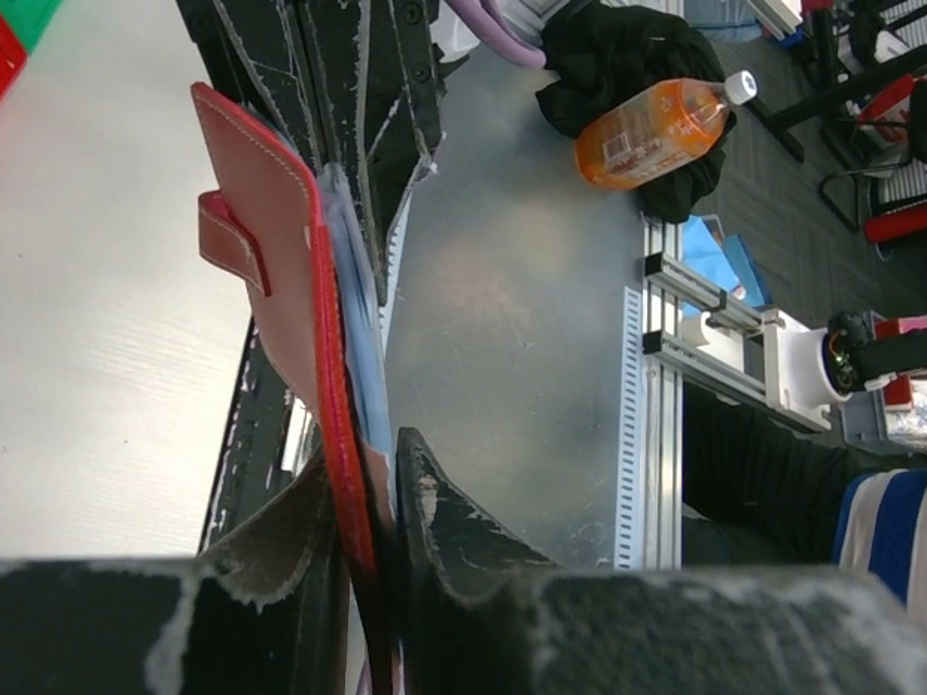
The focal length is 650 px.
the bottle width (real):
100 mm.
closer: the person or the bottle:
The bottle.
